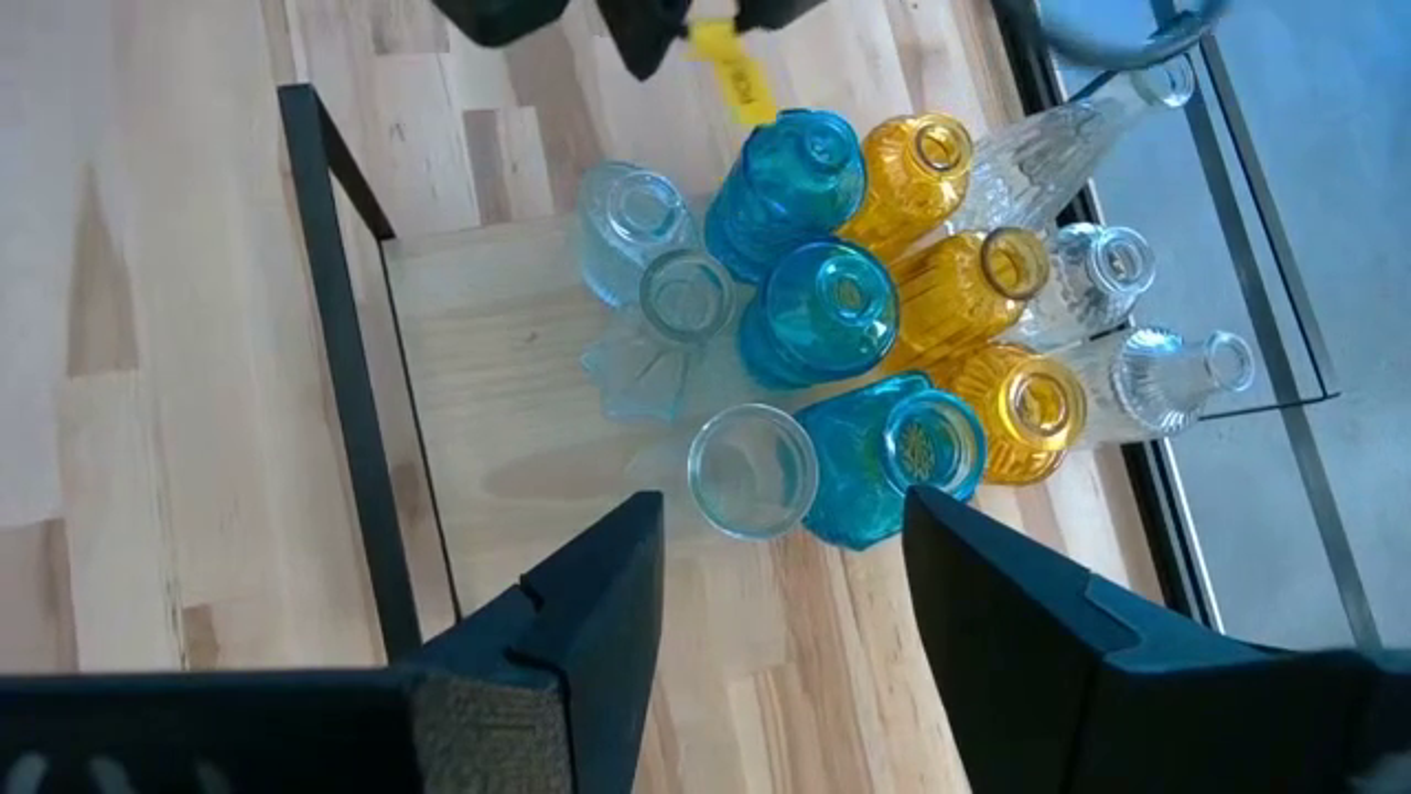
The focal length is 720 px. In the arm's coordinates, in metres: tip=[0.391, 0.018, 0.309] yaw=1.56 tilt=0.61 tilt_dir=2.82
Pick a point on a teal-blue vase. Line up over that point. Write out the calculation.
Teal-blue vase: at (894, 431)
Spot straight below the gripper: (620, 544)
Error right in the picture ≈ 0.092 m
Error up in the picture ≈ 0.043 m
Picture right, in the arm's axes = (cos(yaw), sin(yaw)) = (cos(1.56), sin(1.56)) = (0.011, 1.000)
Picture up, in the arm's axes = (-sin(yaw), cos(yaw)) = (-1.000, 0.011)
Move = error right · picture right + error up · picture up = 0.092 · (0.011, 1.000) + 0.043 · (-1.000, 0.011) = (-0.042, 0.092) m
Goal = tip + move = (0.391, 0.018) + (-0.042, 0.092) = (0.349, 0.110) m
Distance to move = √((-0.042)² + 0.092²) = 0.101 m
Already lined up (within 0.02 m)? 0.101 ≥ 0.02, so no
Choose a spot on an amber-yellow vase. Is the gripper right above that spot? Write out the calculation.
Amber-yellow vase: at (1021, 389)
Spot straight below the gripper: (620, 544)
Error right in the picture ≈ 0.172 m
Error up in the picture ≈ 0.071 m
Picture right, in the arm's axes = (cos(yaw), sin(yaw)) = (cos(1.56), sin(1.56)) = (0.011, 1.000)
Picture up, in the arm's axes = (-sin(yaw), cos(yaw)) = (-1.000, 0.011)
Move = error right · picture right + error up · picture up = 0.172 · (0.011, 1.000) + 0.071 · (-1.000, 0.011) = (-0.069, 0.173) m
Goal = tip + move = (0.391, 0.018) + (-0.069, 0.173) = (0.322, 0.191) m
Distance to move = √((-0.069)² + 0.173²) = 0.186 m
Lined up (within 0.02 m)? 0.186 ≥ 0.02, so no
